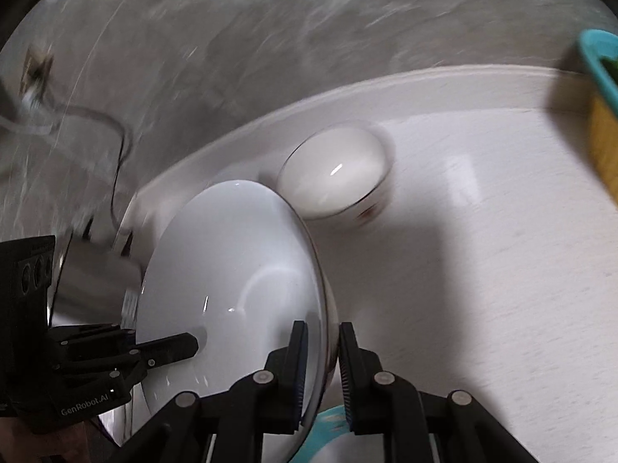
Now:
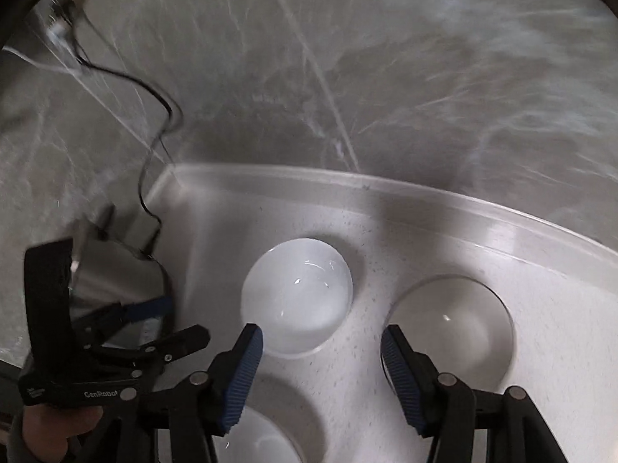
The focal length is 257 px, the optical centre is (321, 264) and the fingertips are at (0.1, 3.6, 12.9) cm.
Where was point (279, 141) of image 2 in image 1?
[198, 124]
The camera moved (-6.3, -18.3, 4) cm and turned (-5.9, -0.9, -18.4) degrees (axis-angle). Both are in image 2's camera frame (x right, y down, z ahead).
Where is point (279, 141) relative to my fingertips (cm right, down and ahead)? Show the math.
In image 1: (198, 124)
Lens distortion: too large to triangulate
Depth ≈ 30.2 cm
Right of the camera ≈ -5.3 cm
Down from the camera ≈ -15.9 cm
From the fingertips = (right, down, depth) - fingertips = (-5.3, -15.9, 30.2) - (0.1, 3.6, 12.9) = (-5.4, -19.5, 17.3) cm
Between the fingers? no
